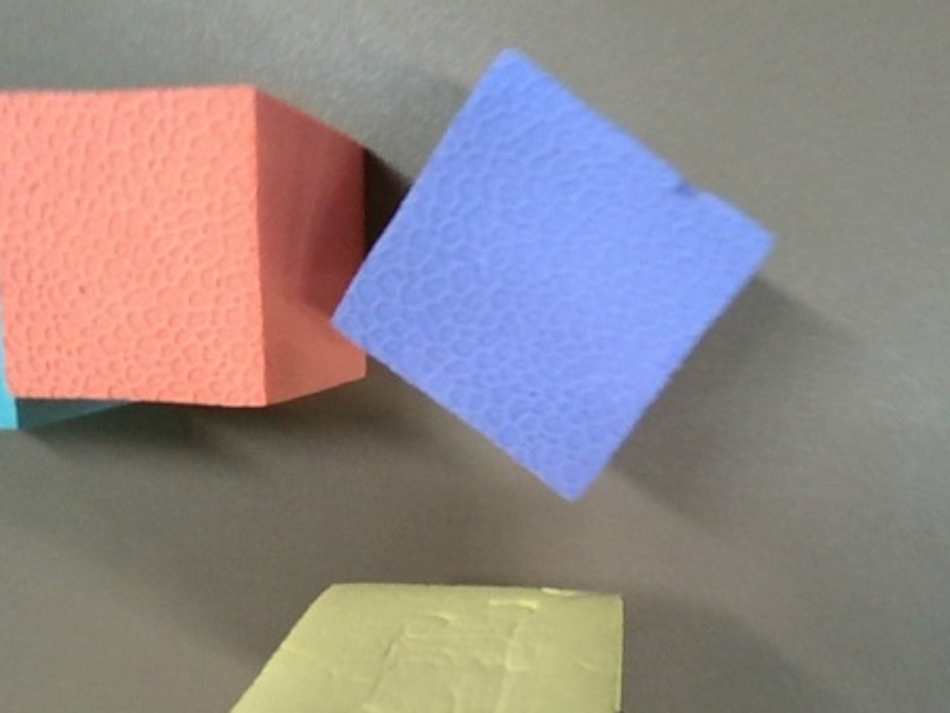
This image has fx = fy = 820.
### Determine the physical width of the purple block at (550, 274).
about 5.8 centimetres

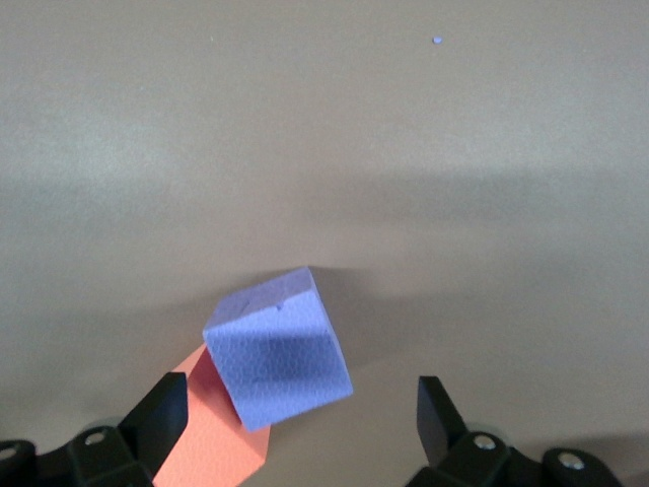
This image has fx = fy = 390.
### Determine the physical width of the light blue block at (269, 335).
about 5.8 centimetres

